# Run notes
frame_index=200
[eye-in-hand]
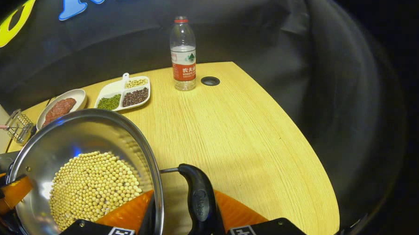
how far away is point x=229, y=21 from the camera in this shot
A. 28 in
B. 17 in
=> B. 17 in
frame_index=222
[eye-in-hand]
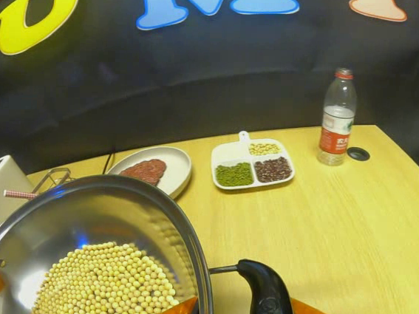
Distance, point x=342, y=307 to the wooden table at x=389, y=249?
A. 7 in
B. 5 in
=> B. 5 in
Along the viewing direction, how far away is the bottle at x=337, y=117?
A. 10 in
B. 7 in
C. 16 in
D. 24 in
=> C. 16 in
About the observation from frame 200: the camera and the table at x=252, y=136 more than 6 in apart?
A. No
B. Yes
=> B. Yes
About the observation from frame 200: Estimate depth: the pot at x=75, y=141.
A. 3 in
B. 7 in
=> B. 7 in
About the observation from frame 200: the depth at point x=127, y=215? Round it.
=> 3 in
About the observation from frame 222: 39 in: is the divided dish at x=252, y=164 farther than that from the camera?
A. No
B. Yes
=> A. No
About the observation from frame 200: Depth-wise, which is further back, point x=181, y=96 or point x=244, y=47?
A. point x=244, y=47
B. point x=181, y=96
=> A. point x=244, y=47
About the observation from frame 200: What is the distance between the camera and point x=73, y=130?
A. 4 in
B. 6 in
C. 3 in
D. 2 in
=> B. 6 in
